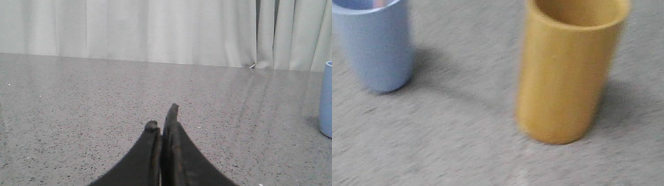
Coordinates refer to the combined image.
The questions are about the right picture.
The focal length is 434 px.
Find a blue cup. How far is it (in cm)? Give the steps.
Location: (371, 33)
Edges: (340, 45), (409, 11)
Apparent size = √((409 - 340)² + (45 - 11)²) = 77 px
Real size ≈ 7.4 cm
Depth = focal length × real size / apparent size = 434 × 7.4 / 77 = 41.7 cm
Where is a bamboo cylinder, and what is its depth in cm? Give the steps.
Location: (569, 61)
Edges: (523, 43), (607, 71)
Apparent size = √((607 - 523)² + (71 - 43)²) = 89 px
Real size ≈ 7.6 cm
Depth = focal length × real size / apparent size = 434 × 7.6 / 89 = 37.1 cm
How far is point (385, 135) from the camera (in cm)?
43.3
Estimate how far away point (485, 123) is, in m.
0.444
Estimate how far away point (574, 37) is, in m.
0.327
